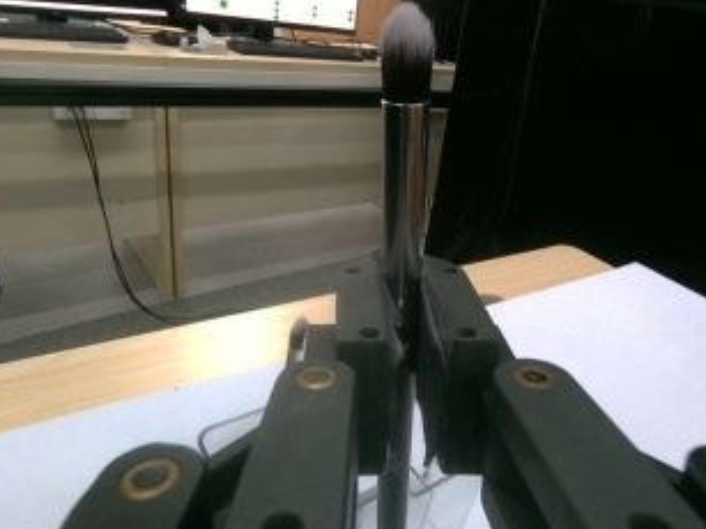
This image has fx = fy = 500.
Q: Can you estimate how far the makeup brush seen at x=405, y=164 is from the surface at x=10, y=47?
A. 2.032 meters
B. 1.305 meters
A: B. 1.305 meters
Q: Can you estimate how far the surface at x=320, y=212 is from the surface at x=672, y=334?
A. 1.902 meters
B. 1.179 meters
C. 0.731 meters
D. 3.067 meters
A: A. 1.902 meters
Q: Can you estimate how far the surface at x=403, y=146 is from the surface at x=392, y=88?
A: 0.010 meters
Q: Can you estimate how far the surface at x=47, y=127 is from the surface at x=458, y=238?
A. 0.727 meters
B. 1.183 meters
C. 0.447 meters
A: B. 1.183 meters
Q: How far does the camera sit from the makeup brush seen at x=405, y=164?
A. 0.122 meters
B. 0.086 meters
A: B. 0.086 meters
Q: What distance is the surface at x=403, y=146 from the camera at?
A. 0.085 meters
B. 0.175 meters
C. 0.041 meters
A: A. 0.085 meters
